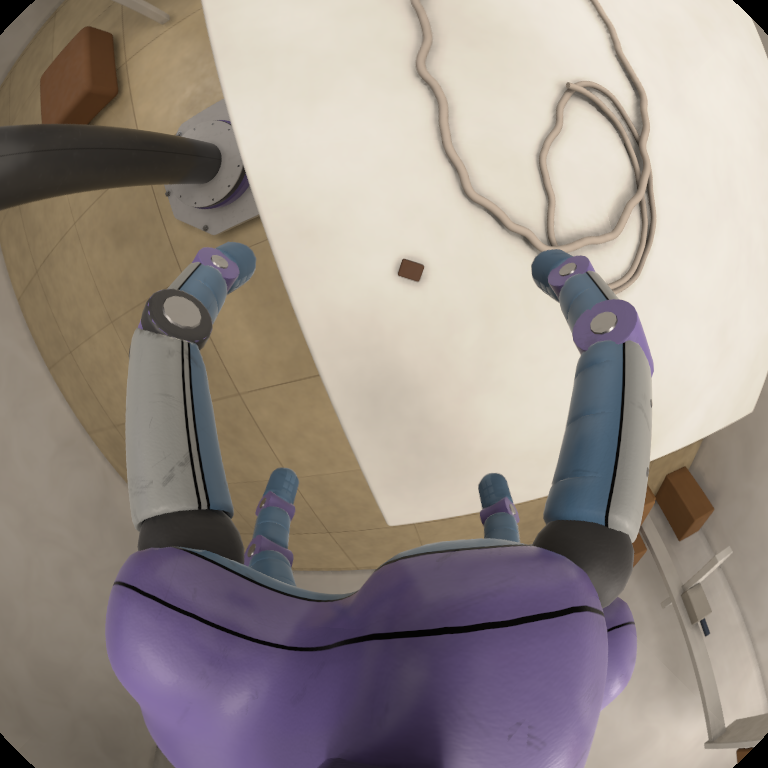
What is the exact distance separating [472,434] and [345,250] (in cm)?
36.6

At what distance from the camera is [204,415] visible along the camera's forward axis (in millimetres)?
63

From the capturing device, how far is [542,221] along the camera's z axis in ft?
1.11

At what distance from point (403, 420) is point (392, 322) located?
0.567 ft

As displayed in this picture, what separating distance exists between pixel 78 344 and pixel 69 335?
0.336 feet

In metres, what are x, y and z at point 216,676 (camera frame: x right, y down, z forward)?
(-0.024, 0.041, 0.026)

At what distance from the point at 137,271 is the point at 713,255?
1.91m

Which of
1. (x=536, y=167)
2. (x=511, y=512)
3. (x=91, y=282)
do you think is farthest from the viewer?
(x=91, y=282)

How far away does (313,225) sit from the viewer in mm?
358

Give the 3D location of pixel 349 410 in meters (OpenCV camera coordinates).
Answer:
(-0.057, 0.043, 0.510)

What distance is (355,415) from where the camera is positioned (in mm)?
515

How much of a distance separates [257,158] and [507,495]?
0.45 m

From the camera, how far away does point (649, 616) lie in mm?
1175

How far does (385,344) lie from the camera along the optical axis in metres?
0.45

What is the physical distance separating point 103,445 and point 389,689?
9.162 ft

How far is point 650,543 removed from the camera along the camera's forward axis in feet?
4.28

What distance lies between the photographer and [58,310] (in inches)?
44.11

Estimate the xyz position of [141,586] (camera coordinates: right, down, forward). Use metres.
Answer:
(-0.035, 0.030, 0.029)

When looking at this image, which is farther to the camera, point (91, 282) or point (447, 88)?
point (91, 282)

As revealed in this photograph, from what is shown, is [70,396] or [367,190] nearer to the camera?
[367,190]

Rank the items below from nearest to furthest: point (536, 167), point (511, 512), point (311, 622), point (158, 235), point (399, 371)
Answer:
point (311, 622) < point (511, 512) < point (536, 167) < point (399, 371) < point (158, 235)

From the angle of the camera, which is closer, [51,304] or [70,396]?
[51,304]

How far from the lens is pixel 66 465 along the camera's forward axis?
4.557 ft
